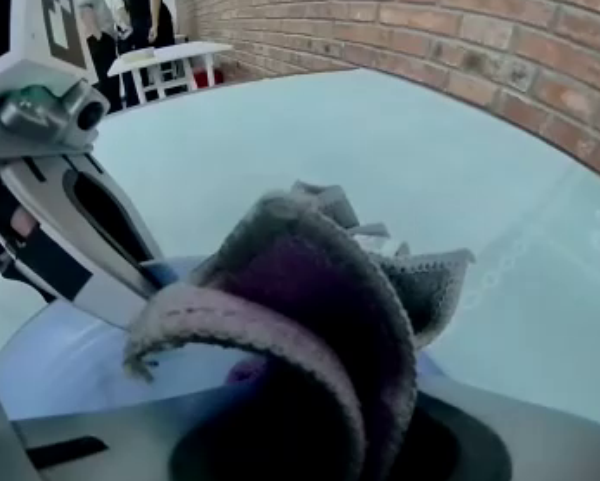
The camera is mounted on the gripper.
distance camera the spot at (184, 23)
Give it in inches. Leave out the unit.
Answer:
94.6
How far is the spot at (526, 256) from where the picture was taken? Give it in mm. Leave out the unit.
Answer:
158
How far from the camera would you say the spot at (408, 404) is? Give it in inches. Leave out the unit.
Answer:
2.7
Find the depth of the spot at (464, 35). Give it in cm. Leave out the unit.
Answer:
35.8
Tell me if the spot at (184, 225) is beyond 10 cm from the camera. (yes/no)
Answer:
Yes
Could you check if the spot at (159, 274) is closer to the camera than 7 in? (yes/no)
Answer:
Yes
